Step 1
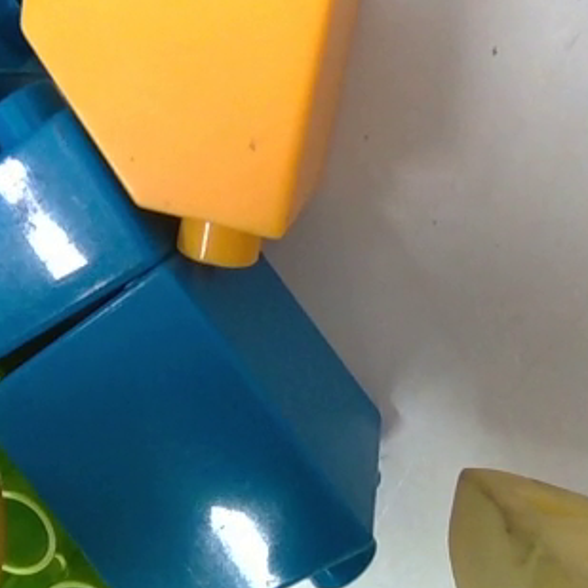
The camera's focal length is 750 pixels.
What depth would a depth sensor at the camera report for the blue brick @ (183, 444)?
Around 0.085 meters.
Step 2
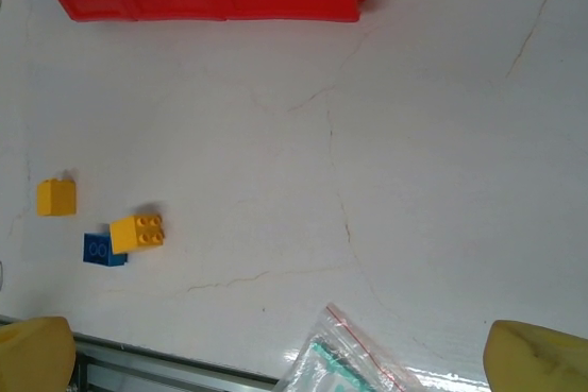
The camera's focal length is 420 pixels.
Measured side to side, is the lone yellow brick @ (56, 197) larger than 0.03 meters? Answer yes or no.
Yes.
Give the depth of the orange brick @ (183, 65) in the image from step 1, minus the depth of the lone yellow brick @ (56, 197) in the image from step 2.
-0.416 meters.
